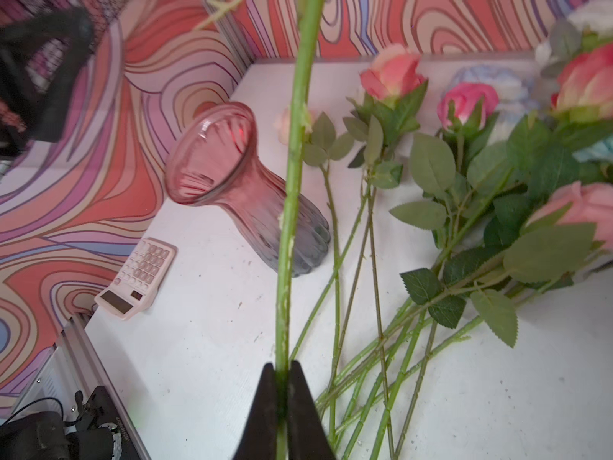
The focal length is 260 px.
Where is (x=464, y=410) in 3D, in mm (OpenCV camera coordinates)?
(147, 160, 262)

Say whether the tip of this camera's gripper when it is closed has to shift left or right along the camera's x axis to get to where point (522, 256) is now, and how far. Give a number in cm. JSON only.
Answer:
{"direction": "right", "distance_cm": 18.5}

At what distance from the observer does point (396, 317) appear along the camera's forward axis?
11.68 inches

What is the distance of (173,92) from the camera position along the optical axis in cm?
57.2

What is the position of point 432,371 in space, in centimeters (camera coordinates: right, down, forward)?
(12.8, 13.7, 28.2)

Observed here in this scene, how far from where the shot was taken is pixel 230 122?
23.5 cm

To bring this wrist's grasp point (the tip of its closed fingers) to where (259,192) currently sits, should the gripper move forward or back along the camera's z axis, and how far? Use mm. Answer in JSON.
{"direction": "forward", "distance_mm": 143}

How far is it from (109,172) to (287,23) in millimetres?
491

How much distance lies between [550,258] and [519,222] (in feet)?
0.133

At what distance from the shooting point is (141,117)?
533mm

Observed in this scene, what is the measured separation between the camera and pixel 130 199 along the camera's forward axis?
0.566 m

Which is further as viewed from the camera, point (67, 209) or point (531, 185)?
point (67, 209)

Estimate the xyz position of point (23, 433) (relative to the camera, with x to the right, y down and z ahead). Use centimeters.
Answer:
(-33.8, 22.8, 27.0)

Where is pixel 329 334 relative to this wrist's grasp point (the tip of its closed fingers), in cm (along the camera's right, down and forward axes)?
(3.8, 7.3, 23.6)

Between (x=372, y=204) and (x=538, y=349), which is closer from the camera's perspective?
(x=538, y=349)

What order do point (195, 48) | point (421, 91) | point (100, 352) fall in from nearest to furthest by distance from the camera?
point (421, 91)
point (100, 352)
point (195, 48)

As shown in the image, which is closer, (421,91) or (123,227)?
(421,91)

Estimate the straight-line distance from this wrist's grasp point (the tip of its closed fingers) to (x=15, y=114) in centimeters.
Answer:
21.9

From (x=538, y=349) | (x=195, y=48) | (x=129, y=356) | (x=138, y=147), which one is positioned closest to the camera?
(x=538, y=349)

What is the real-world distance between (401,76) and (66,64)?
1.131 feet

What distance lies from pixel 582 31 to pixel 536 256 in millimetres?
259

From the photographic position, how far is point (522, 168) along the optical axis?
10.55 inches

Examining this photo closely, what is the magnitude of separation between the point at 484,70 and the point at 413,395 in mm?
356

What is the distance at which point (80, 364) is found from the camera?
0.463 metres

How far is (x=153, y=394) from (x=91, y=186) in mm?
408

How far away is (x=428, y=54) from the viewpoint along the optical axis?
47.0 cm

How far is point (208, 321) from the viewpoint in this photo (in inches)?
15.67
